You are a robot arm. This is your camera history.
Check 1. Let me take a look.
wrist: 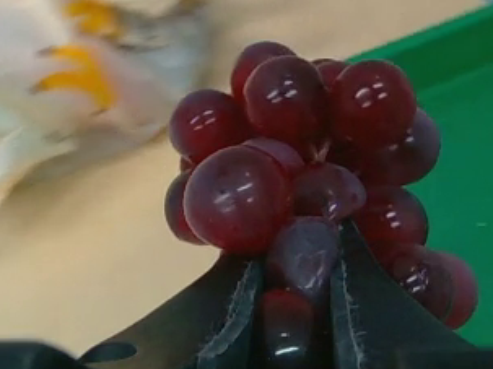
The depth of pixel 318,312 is 10.3 centimetres.
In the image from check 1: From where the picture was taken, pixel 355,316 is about 8.8 centimetres away.
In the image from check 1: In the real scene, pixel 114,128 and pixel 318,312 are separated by 37.5 centimetres, point to point.
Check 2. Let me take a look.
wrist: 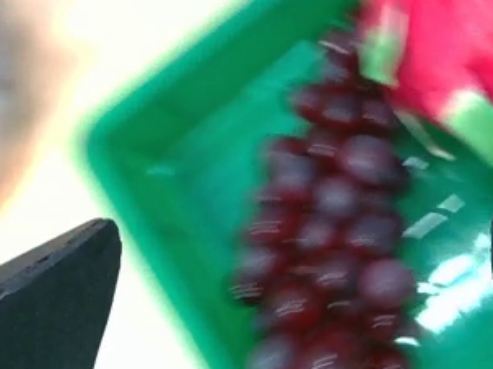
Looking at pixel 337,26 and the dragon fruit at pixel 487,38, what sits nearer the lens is the dragon fruit at pixel 487,38.
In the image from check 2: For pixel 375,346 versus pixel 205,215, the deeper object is pixel 205,215.
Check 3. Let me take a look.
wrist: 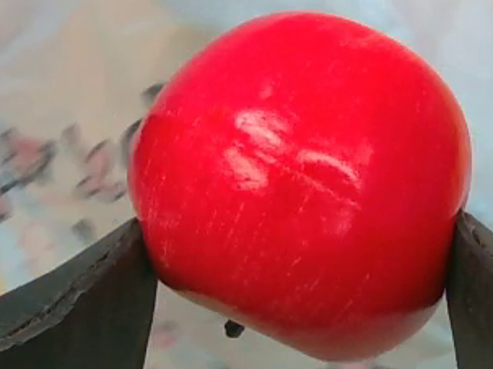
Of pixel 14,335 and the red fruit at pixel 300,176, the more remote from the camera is the red fruit at pixel 300,176.
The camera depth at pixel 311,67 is 12.4 centimetres.
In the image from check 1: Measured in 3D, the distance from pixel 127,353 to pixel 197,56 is 41.6 centimetres.
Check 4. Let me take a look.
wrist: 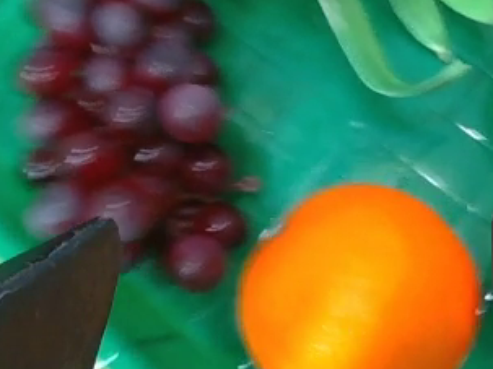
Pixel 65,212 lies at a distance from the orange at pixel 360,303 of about 9.5 centimetres.
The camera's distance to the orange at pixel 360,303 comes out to 19.3 centimetres.
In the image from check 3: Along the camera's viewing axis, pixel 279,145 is 11.9 centimetres out.
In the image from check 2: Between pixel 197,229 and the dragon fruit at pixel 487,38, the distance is 17.5 centimetres.
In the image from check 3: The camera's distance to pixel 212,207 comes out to 12.1 centimetres.
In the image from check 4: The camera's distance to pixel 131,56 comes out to 23.2 centimetres.
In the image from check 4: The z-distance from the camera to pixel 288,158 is 26.6 centimetres.
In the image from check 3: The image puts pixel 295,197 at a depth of 11.7 centimetres.
